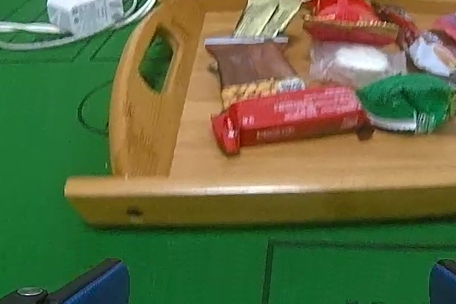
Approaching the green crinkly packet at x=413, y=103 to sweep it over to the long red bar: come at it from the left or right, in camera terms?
right
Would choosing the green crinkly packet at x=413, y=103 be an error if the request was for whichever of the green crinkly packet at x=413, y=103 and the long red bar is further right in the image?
no
